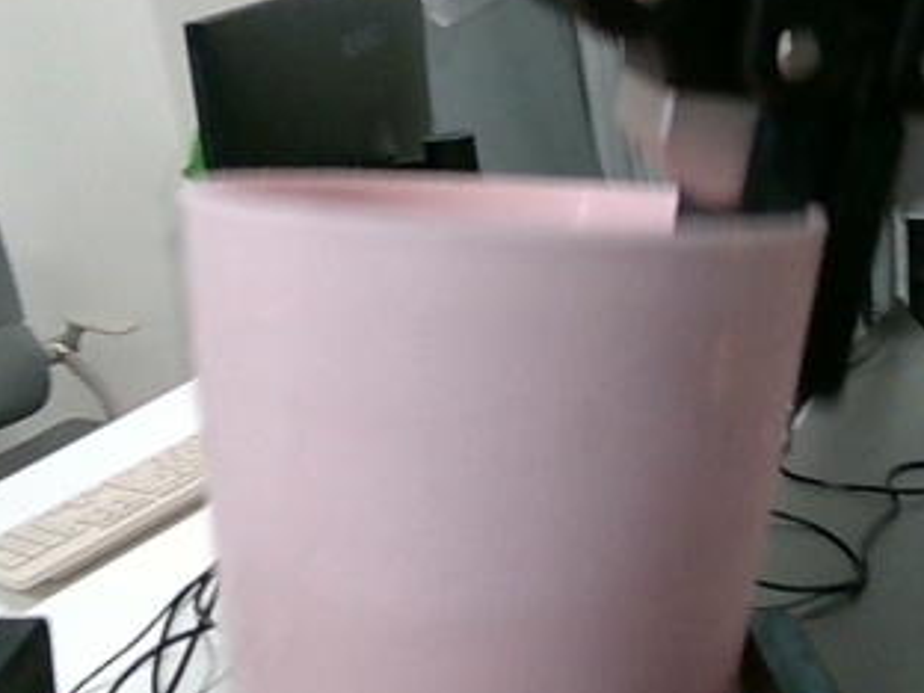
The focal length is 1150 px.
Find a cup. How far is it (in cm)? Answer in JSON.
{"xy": [490, 507], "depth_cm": 10.5}
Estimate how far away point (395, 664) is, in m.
0.111
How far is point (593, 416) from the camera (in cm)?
10.3
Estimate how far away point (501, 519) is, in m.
0.105
